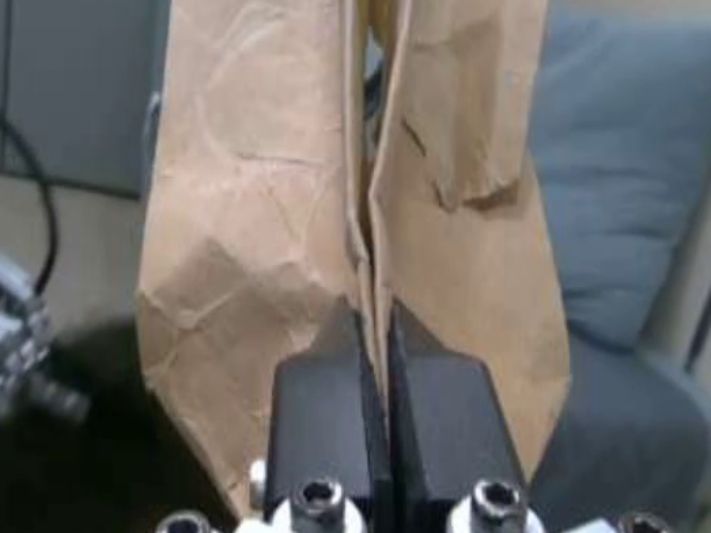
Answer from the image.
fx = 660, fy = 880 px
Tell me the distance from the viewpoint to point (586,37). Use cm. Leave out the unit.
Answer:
114.9
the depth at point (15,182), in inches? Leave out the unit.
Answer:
67.6
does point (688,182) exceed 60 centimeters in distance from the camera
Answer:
Yes.
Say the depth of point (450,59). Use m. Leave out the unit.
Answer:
0.157
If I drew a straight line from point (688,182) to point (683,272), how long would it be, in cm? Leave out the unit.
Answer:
10.9
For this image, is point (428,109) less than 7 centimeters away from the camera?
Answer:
No.
